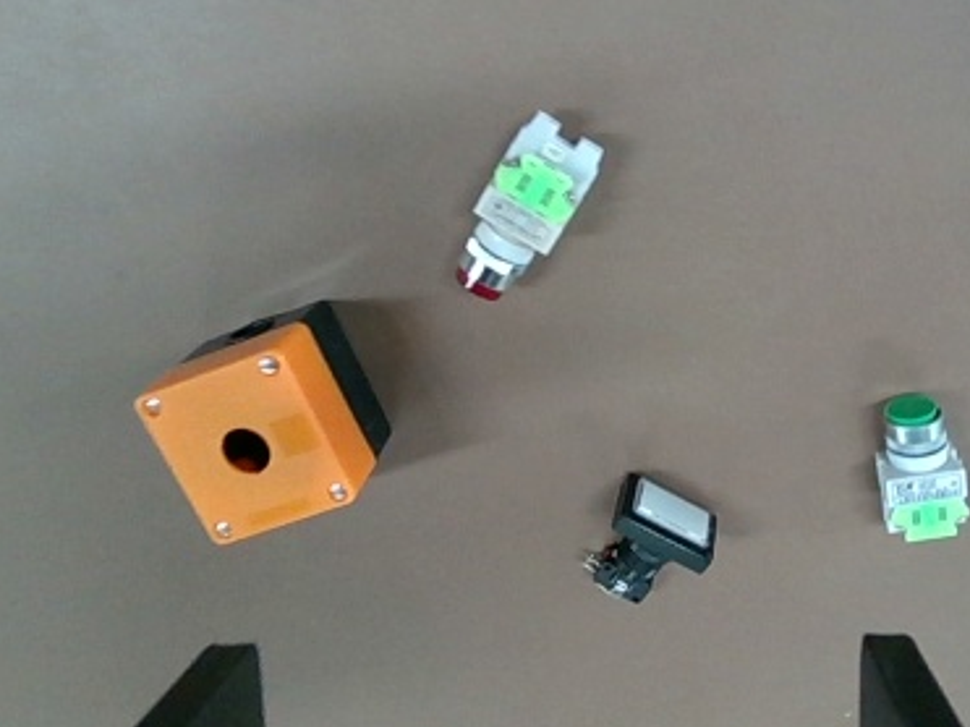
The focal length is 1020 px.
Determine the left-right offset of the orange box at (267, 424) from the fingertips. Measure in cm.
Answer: Lining my fingers up with the orange box at (267, 424) takes a sideways move of 14.5 centimeters to the left.
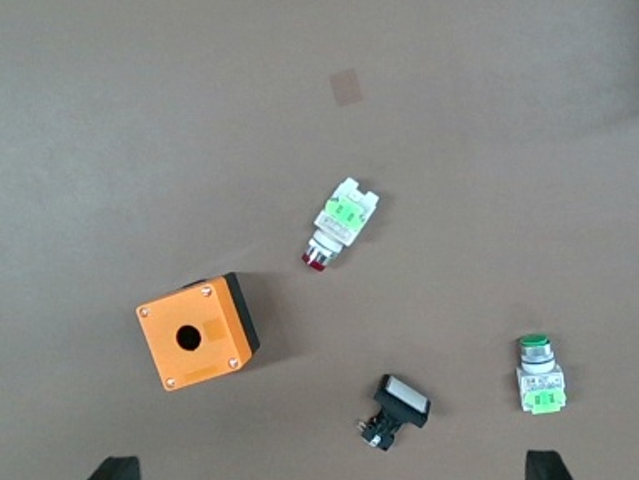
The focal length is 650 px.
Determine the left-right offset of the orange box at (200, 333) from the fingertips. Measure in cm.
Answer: Lining my fingers up with the orange box at (200, 333) takes a sideways move of 14.0 centimeters to the left.
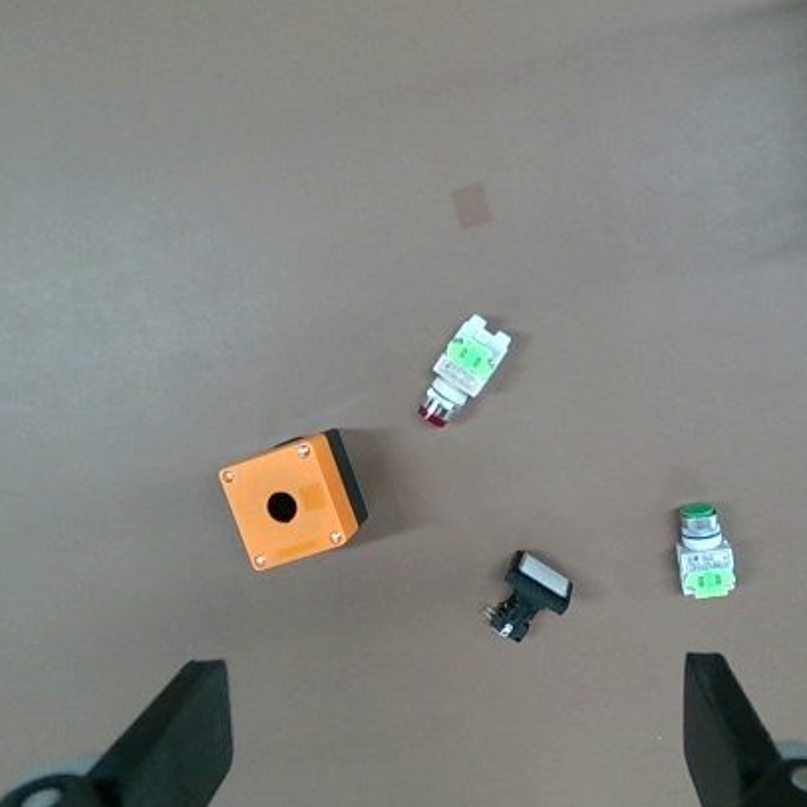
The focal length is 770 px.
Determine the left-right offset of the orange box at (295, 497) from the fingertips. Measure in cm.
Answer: Lining my fingers up with the orange box at (295, 497) takes a sideways move of 14.0 centimeters to the left.
